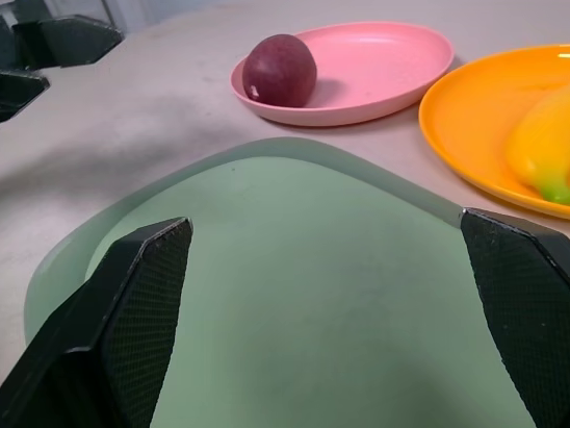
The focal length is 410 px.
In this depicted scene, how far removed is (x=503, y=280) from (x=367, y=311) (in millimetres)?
106

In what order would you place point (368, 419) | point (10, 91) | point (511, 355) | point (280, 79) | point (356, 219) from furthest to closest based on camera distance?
point (280, 79)
point (356, 219)
point (10, 91)
point (368, 419)
point (511, 355)

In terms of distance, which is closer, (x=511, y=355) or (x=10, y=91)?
(x=511, y=355)

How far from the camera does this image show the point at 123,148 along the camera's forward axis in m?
0.359

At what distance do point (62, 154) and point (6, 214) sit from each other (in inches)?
3.35

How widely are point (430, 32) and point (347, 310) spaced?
0.300m

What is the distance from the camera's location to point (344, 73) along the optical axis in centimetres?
38.4

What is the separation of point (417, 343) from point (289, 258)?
7.7 centimetres

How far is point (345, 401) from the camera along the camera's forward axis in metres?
0.154

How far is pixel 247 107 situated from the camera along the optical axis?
1.230 feet

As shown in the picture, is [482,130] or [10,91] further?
[482,130]

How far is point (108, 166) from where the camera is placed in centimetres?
33.9

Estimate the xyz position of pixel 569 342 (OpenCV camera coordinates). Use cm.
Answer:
(4.4, 2.0, 6.4)

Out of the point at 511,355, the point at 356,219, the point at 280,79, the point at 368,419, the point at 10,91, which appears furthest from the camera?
the point at 280,79

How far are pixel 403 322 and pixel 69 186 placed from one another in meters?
0.275

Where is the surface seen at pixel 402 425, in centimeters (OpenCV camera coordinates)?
(4.0, 7.3, 14.2)

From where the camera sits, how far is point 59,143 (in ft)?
1.309

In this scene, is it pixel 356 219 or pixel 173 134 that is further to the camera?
pixel 173 134

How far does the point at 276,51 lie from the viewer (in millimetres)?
327

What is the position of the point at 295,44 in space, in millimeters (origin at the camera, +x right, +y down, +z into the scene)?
(9, -140, 336)

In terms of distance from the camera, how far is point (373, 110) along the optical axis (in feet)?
0.969

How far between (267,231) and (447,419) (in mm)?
130

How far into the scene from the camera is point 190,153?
1.077ft
